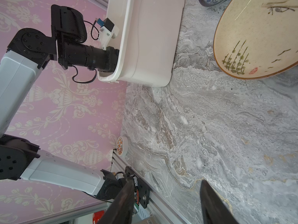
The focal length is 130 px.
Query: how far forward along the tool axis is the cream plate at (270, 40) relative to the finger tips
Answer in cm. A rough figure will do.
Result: 20
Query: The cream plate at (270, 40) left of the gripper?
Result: No.
